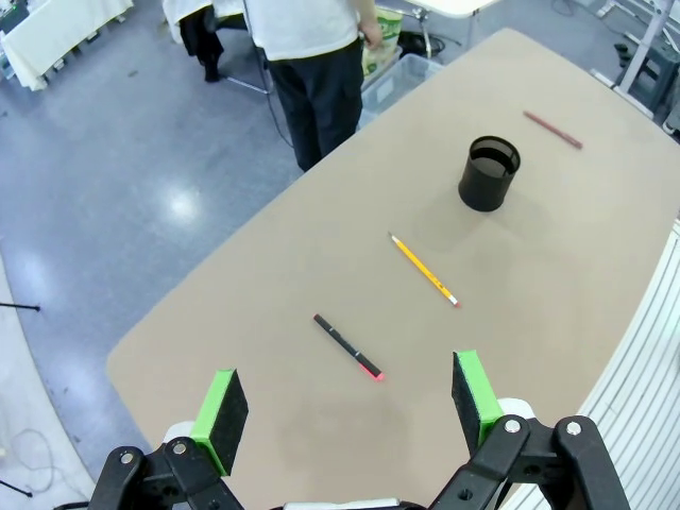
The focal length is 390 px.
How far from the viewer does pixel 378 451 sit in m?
0.487

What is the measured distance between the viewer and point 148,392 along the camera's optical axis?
0.543 metres

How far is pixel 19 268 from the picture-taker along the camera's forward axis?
5.884ft

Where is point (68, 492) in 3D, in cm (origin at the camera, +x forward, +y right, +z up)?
(127.0, -132.5, -111.2)

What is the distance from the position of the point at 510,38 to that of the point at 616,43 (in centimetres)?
252.1

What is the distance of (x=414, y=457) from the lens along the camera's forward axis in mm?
479

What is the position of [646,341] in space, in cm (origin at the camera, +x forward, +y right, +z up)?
(61.6, 63.4, -16.6)

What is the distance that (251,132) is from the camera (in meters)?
1.959

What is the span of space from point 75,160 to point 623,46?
13.299 feet

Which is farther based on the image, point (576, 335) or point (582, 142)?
point (582, 142)

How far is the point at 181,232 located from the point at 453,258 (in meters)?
1.519

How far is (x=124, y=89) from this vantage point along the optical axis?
229.3 cm

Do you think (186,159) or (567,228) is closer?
(567,228)

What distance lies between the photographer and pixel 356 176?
0.665m

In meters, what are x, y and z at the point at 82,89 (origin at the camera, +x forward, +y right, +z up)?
(2.408, -2.123, 1.401)

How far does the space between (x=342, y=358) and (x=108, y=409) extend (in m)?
1.490

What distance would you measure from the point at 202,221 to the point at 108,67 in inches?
78.87

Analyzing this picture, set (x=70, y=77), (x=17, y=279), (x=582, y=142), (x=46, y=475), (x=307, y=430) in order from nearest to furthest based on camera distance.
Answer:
(x=307, y=430), (x=582, y=142), (x=46, y=475), (x=17, y=279), (x=70, y=77)

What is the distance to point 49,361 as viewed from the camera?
154.8 centimetres

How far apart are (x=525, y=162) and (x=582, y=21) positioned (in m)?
2.936

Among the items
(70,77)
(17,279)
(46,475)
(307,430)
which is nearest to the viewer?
(307,430)

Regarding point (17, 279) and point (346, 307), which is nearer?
point (346, 307)

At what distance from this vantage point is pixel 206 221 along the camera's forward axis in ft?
5.795
